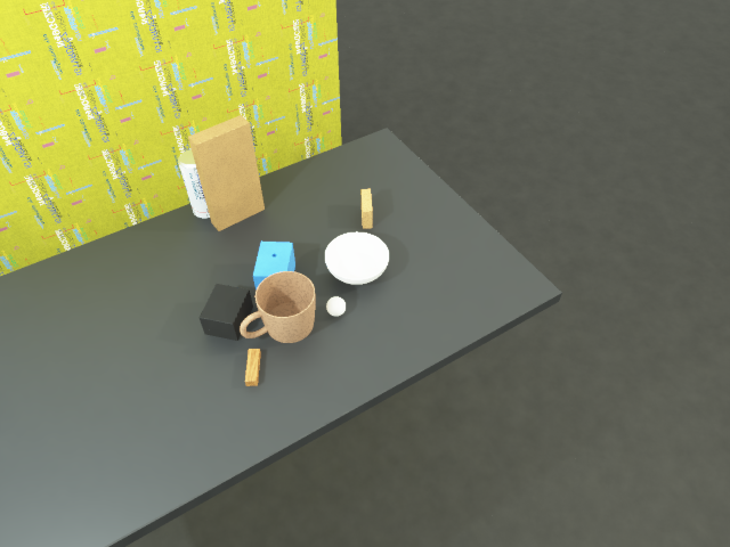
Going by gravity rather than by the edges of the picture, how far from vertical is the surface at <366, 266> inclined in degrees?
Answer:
about 90°
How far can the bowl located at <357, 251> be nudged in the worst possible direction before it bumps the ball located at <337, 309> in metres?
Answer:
about 0.032 meters
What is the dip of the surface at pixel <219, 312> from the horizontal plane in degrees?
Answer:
about 0°
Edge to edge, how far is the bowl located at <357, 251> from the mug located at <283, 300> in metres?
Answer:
about 0.061 meters
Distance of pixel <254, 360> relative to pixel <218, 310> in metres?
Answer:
about 0.103 meters
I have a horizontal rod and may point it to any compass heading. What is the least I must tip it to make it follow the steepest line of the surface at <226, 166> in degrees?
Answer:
about 90°
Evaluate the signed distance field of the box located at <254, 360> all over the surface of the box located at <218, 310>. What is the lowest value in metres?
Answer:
about 0.033 meters
